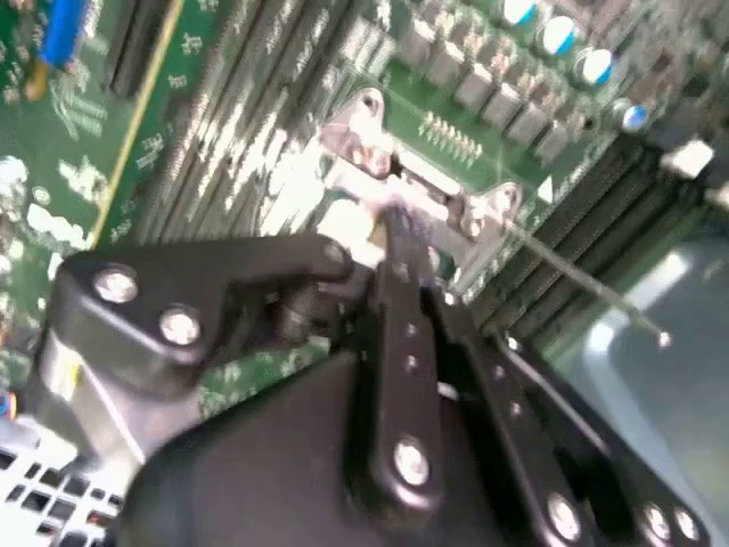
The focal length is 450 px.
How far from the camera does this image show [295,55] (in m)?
0.132

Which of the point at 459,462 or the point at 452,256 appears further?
the point at 452,256

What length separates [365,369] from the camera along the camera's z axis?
3.30 inches

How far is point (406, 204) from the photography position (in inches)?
5.90

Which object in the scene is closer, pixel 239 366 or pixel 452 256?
pixel 452 256

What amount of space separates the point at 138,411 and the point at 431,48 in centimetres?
11.7

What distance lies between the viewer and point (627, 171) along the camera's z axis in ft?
0.477

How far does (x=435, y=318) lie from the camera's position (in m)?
0.110

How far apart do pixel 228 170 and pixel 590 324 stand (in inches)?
5.86

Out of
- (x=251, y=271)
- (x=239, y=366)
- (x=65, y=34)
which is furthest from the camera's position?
(x=239, y=366)

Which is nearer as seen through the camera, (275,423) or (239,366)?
(275,423)

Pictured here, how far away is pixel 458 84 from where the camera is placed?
0.132 metres

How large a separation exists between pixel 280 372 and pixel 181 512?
15.1 centimetres

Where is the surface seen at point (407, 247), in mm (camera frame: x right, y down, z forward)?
(13, -7, 128)

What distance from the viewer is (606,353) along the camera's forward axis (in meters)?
0.171

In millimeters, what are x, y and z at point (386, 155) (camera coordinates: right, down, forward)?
(8, -37, 144)

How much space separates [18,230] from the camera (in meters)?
0.166

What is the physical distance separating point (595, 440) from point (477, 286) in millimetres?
86

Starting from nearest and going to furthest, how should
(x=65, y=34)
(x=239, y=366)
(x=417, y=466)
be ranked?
1. (x=417, y=466)
2. (x=65, y=34)
3. (x=239, y=366)

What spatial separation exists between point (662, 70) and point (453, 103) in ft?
0.201

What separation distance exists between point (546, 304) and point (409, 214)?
6.8 centimetres

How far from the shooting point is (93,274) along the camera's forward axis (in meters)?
0.068

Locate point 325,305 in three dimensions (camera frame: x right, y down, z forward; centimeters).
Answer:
(-0.9, 0.9, 11.1)
